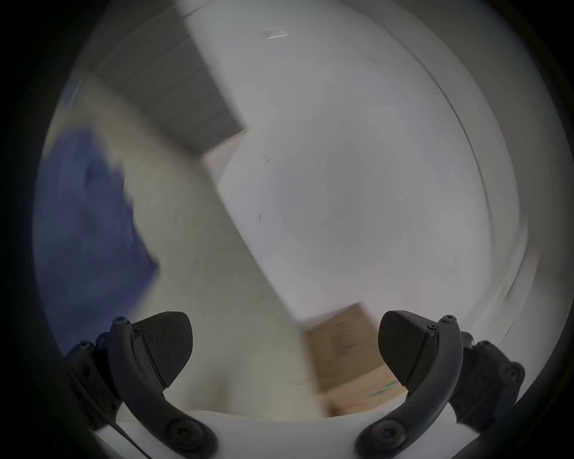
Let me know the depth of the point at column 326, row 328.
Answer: Estimated at 1117 mm.
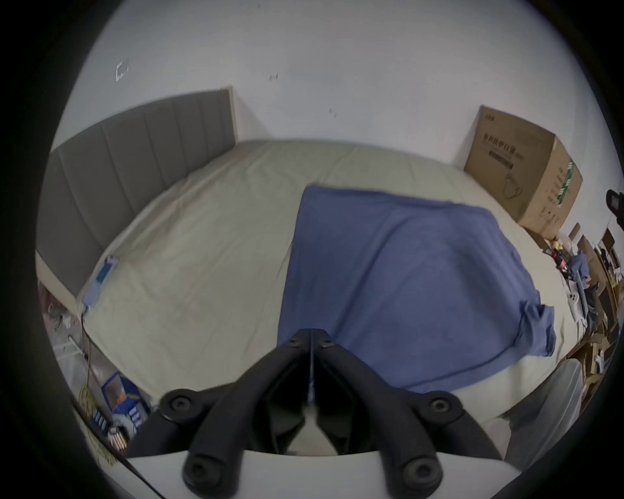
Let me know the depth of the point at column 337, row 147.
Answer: Estimated at 821 mm.
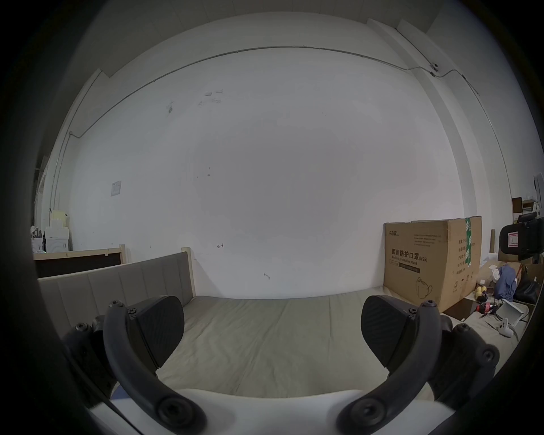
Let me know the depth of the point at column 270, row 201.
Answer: Estimated at 1125 mm.
